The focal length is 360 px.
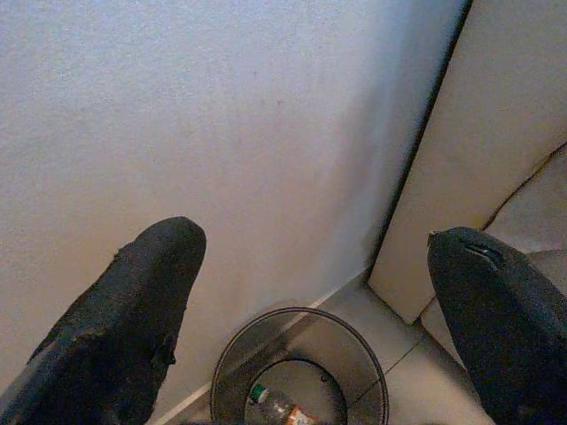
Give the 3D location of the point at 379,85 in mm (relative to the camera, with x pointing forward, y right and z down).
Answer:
(395, 102, -140)

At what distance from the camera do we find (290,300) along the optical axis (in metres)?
0.653

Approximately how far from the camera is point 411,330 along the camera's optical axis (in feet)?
2.535

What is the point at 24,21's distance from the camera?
6.84 inches

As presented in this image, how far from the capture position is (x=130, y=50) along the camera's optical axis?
0.698ft

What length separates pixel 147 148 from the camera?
0.262m

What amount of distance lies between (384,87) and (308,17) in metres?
0.154

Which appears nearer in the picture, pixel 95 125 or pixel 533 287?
pixel 533 287

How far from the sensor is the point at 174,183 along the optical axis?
11.79 inches

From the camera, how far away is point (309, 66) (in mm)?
317

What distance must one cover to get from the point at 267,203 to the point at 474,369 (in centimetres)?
33.5

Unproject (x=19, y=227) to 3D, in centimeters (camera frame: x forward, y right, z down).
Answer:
(23.7, -17.6, 1.0)

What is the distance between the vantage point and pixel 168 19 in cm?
21.4

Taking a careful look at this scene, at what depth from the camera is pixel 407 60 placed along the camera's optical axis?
39.6 cm

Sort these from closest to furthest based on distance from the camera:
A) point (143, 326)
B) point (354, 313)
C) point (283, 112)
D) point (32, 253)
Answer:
1. point (143, 326)
2. point (32, 253)
3. point (283, 112)
4. point (354, 313)

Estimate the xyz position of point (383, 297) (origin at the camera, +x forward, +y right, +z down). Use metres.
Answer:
(0.803, 0.215, 0.189)

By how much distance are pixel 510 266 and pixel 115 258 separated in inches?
3.20

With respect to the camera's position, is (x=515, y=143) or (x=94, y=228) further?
(x=515, y=143)

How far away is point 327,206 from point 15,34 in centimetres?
38.2

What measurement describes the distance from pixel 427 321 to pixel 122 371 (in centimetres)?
79.4

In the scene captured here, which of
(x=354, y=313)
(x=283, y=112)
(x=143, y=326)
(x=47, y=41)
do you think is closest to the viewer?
(x=143, y=326)

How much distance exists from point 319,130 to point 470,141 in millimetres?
196

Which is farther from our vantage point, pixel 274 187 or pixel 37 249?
pixel 274 187
